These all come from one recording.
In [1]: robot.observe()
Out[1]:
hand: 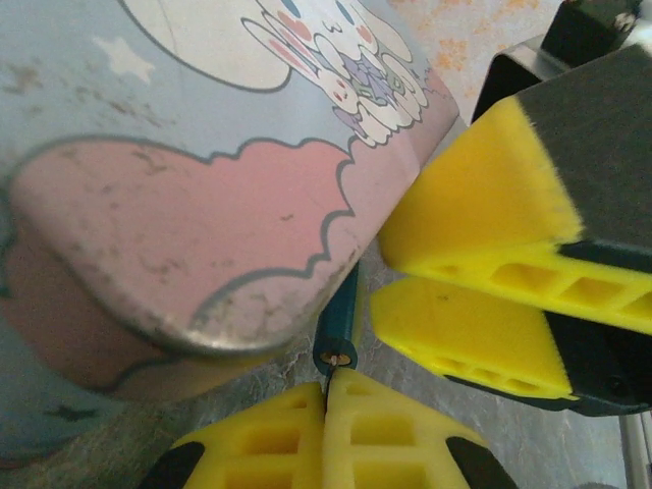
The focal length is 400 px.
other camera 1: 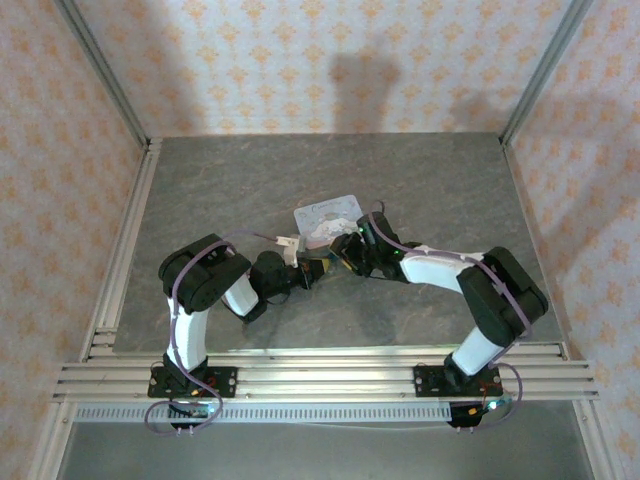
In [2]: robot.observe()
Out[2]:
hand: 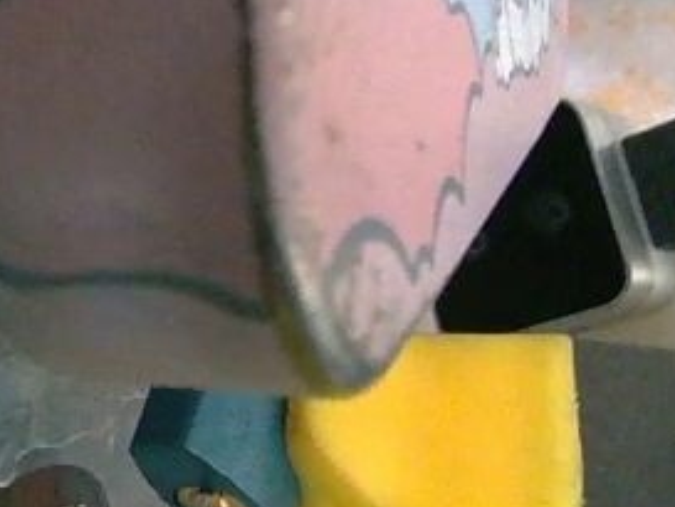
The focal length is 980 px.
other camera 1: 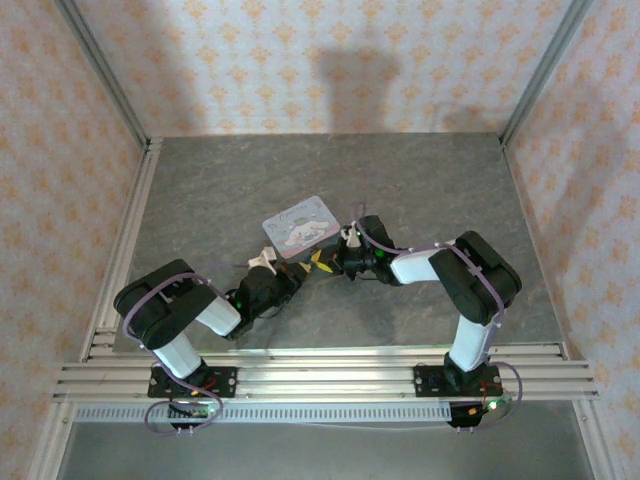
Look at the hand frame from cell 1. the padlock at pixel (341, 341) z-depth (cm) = 9.6
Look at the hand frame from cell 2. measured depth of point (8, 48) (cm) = 4.2
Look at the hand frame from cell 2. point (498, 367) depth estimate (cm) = 11.7
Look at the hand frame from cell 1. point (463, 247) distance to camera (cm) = 7.6
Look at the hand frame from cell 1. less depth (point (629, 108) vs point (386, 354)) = point (629, 108)
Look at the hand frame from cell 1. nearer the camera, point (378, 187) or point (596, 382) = point (378, 187)
